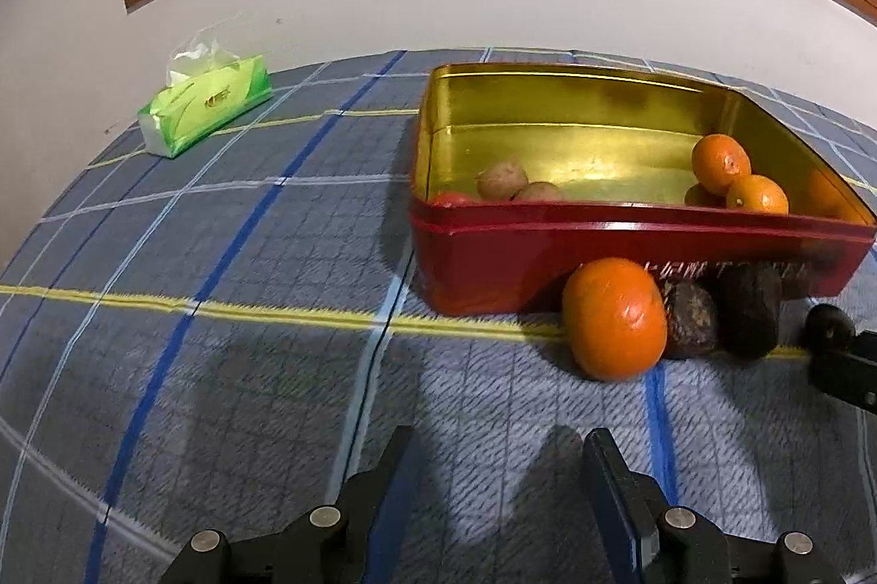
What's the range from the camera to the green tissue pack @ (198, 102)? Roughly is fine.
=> Close to 27 centimeters.
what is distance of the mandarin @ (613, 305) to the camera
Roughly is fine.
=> Roughly 12 centimeters.
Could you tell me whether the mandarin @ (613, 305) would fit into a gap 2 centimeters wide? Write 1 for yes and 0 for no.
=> 0
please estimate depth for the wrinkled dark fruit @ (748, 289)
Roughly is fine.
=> Its depth is about 14 centimeters.
